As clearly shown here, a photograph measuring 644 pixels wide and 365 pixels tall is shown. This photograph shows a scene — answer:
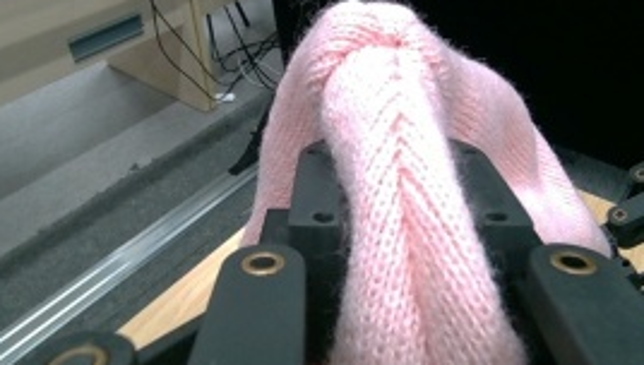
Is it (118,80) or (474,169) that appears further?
(118,80)

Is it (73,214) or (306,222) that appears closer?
(306,222)

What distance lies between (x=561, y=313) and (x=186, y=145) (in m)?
1.598

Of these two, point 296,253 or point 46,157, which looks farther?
point 46,157

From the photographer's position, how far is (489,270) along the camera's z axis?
77 mm

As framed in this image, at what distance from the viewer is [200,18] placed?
60.20 inches

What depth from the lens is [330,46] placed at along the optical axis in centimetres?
10.3

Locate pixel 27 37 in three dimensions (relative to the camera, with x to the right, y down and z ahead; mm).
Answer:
(-674, -333, 1186)

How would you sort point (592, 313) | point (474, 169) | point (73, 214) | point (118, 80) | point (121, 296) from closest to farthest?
point (592, 313) < point (474, 169) < point (121, 296) < point (73, 214) < point (118, 80)

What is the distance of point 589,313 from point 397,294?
25mm

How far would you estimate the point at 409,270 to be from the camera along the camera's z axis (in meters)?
0.079

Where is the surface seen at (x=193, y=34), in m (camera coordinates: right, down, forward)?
(-0.384, -0.442, 1.543)

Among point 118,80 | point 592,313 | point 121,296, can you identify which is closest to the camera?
point 592,313

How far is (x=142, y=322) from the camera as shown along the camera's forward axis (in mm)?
453

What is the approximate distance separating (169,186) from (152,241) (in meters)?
0.204

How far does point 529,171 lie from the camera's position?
0.477 feet

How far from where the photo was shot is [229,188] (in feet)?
4.748

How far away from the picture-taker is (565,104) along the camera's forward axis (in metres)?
1.160

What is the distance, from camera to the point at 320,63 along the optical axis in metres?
0.103

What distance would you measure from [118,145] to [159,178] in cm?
22.7

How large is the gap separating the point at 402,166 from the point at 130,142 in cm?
163.7

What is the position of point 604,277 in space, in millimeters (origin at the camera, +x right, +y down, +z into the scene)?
(37, 13, 68)

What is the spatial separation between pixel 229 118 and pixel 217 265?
123.9cm
